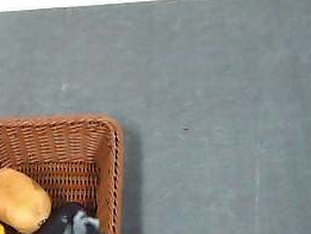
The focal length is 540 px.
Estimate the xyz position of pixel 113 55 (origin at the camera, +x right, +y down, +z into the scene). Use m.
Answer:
(-0.062, -0.092, 0.807)

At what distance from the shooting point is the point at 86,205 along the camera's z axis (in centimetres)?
62.8

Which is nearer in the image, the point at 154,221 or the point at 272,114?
the point at 154,221

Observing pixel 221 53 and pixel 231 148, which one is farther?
pixel 221 53

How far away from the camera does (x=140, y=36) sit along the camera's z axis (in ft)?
2.740

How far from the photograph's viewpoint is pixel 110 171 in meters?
0.606

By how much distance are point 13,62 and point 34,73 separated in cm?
4.3

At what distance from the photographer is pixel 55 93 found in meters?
0.758

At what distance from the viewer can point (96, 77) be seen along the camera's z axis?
779 millimetres

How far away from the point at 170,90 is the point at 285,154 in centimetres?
17.5

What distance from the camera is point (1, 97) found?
0.754 meters

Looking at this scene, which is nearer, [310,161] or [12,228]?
[12,228]

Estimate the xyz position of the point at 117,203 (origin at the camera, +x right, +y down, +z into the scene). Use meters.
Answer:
(-0.041, 0.093, 0.574)

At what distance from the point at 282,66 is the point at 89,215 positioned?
35.0 centimetres

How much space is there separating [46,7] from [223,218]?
18.75 inches

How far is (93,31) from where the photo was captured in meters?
0.845

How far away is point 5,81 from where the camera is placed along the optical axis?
2.540ft
